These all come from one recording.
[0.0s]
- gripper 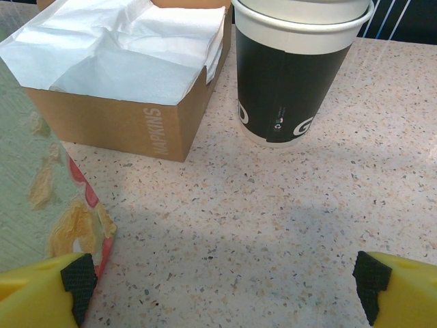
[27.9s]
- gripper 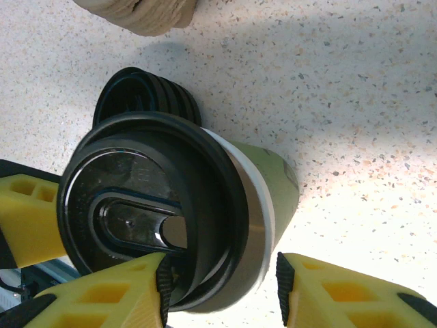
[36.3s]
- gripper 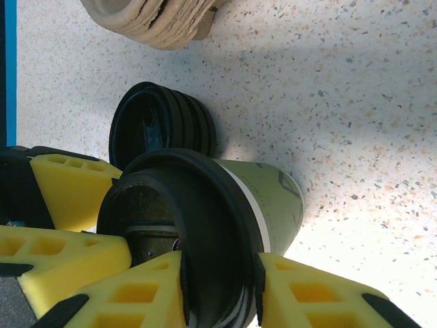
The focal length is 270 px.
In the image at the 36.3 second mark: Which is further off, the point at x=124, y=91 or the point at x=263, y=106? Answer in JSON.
{"answer": "point at x=124, y=91"}
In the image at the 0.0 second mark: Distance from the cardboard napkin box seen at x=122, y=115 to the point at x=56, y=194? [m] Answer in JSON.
{"answer_m": 0.088}
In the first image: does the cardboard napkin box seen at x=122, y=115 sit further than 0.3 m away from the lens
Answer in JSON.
{"answer": false}
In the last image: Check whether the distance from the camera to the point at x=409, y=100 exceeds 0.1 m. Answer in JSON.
{"answer": true}
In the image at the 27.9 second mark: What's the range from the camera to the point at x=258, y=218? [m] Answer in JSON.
{"answer_m": 0.102}
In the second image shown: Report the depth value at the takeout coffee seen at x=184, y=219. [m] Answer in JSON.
{"answer_m": 0.087}
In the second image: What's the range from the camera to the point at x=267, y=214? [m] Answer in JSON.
{"answer_m": 0.099}
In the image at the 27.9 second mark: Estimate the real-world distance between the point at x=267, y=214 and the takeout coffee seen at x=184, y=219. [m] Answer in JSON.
{"answer_m": 0.031}
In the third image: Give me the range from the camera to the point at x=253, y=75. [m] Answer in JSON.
{"answer_m": 0.214}
